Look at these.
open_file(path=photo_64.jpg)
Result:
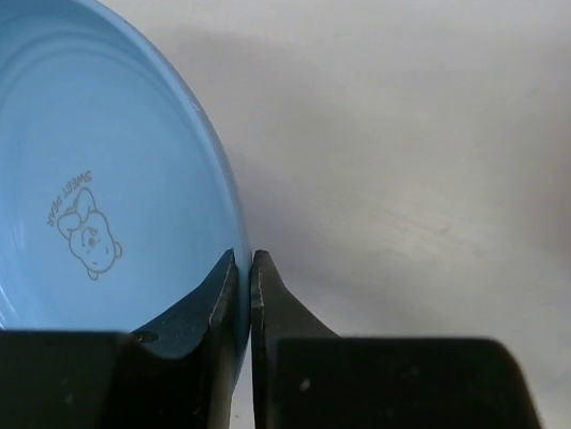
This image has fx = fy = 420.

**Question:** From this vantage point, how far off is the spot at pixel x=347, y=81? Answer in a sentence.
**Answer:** Relative to the camera, the spot at pixel x=347, y=81 sits at a depth of 29.0 centimeters.

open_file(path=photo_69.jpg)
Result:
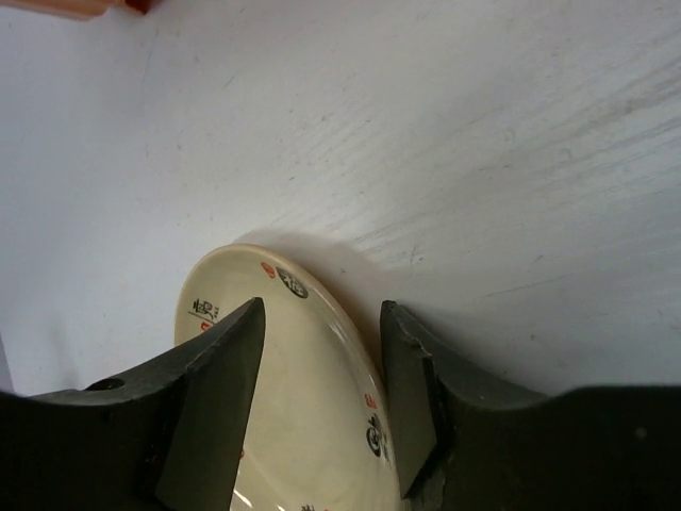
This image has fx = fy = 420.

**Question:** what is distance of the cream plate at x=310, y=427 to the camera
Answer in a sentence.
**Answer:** In camera coordinates, the cream plate at x=310, y=427 has a depth of 18.7 centimeters.

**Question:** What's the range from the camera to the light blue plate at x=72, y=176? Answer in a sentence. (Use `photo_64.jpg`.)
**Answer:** The photo places the light blue plate at x=72, y=176 at a depth of 18.3 centimeters.

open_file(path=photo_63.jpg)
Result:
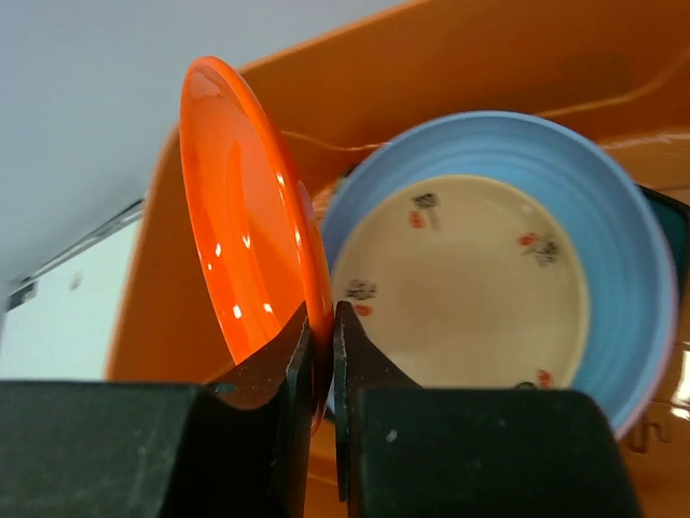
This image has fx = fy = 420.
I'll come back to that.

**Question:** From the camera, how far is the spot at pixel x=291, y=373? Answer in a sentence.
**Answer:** The spot at pixel x=291, y=373 is at a depth of 8.7 centimeters.

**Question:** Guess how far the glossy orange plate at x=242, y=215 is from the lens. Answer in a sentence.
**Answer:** The glossy orange plate at x=242, y=215 appears at a camera distance of 21.2 centimeters.

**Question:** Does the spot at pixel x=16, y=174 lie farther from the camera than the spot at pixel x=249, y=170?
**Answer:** yep

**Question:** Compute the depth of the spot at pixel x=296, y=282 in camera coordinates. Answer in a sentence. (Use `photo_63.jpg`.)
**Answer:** The distance from the camera to the spot at pixel x=296, y=282 is 18.7 centimeters.

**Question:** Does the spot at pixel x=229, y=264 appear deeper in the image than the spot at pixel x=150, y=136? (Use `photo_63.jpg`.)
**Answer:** nope

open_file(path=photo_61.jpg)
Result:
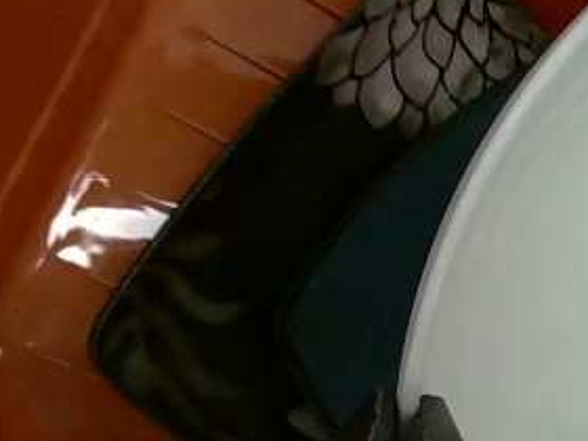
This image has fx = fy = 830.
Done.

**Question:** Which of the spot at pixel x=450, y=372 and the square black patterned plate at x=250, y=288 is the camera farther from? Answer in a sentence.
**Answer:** Between the spot at pixel x=450, y=372 and the square black patterned plate at x=250, y=288, the object deeper in the scene is the square black patterned plate at x=250, y=288.

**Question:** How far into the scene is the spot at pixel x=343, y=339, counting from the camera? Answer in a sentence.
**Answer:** The depth of the spot at pixel x=343, y=339 is 28.5 centimeters.

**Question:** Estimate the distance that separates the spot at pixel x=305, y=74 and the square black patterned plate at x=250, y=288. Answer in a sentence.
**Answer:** Going straight from the spot at pixel x=305, y=74 to the square black patterned plate at x=250, y=288 covers 7.4 centimeters.

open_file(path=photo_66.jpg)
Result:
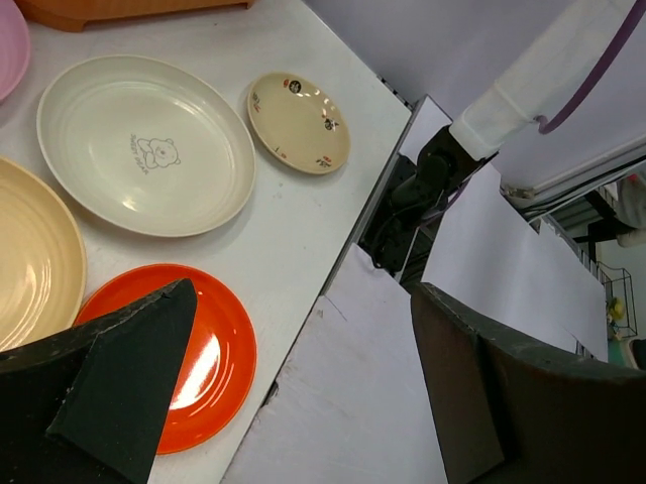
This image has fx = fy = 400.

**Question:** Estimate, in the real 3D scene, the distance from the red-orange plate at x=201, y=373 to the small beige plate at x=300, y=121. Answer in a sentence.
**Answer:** As the crow flies, the red-orange plate at x=201, y=373 to the small beige plate at x=300, y=121 is 34.1 centimeters.

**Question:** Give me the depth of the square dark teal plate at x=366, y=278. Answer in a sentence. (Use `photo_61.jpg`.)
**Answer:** Looking through the camera, the square dark teal plate at x=366, y=278 is about 28.7 centimeters away.

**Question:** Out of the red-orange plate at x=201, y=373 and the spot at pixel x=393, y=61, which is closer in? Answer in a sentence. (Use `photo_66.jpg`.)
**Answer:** Of the red-orange plate at x=201, y=373 and the spot at pixel x=393, y=61, the lower depth value goes to the red-orange plate at x=201, y=373.

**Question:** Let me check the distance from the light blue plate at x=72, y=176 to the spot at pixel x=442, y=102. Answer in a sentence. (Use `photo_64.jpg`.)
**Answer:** The distance from the light blue plate at x=72, y=176 to the spot at pixel x=442, y=102 is 22.2 centimeters.

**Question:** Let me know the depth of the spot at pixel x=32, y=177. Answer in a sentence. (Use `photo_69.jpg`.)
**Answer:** From where the picture was taken, the spot at pixel x=32, y=177 is about 41.4 centimeters away.

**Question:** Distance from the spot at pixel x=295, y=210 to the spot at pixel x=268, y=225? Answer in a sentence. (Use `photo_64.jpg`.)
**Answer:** Between the spot at pixel x=268, y=225 and the spot at pixel x=295, y=210, the distance is 2.1 centimeters.

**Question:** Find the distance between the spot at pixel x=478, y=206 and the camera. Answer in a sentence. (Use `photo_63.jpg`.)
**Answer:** Along the camera's viewing axis, the spot at pixel x=478, y=206 is 23.8 centimeters out.

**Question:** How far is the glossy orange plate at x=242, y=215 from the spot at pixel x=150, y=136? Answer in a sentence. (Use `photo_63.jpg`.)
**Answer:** The spot at pixel x=150, y=136 lies at a distance from the glossy orange plate at x=242, y=215 of about 41.7 centimeters.

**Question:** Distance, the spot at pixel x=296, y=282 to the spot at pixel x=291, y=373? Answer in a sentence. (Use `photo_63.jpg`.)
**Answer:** The segment joining the spot at pixel x=296, y=282 and the spot at pixel x=291, y=373 has a length of 10.1 centimeters.

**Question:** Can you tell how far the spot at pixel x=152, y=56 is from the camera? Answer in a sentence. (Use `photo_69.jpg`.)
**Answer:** The depth of the spot at pixel x=152, y=56 is 22.2 centimeters.

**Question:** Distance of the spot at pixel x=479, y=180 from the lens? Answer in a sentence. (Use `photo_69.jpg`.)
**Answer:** The estimated depth of the spot at pixel x=479, y=180 from the camera is 11.6 centimeters.

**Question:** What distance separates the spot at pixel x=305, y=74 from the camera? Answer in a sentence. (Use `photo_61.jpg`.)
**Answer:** The distance from the camera to the spot at pixel x=305, y=74 is 28.2 centimeters.

